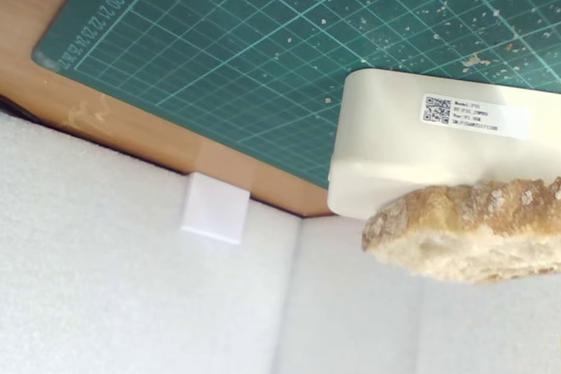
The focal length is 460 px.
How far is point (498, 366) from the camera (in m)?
0.409
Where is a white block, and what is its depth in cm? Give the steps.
Location: (215, 205)
Endpoints: (185, 200), (246, 215)
Size in the image = sqrt((246 - 185)^2 + (215 - 200)^2) = 63 px
Physical size ≈ 8.1 cm
Depth = focal length * physical size / size in the image = 460 * 8.1 / 63 = 59.1 cm
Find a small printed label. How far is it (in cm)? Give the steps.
Location: (463, 114)
Endpoints: (422, 107), (530, 124)
Size in the image = sqrt((530 - 422)^2 + (124 - 107)^2) = 109 px
Physical size ≈ 6.2 cm
Depth = focal length * physical size / size in the image = 460 * 6.2 / 109 = 26.2 cm
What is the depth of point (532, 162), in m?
0.267
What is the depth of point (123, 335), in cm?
51.4
